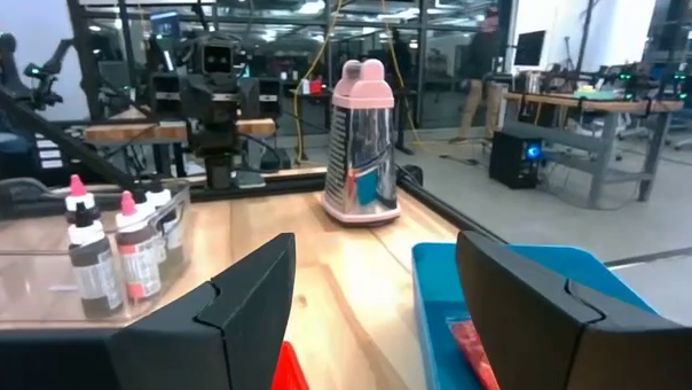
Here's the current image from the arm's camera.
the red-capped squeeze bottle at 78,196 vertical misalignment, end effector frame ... Down 8.7 centimetres.
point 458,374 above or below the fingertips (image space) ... Below.
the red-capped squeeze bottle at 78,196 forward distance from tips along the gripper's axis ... 26.1 centimetres.
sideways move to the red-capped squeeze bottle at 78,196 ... Left 29.6 centimetres.
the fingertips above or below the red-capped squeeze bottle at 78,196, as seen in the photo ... Below.
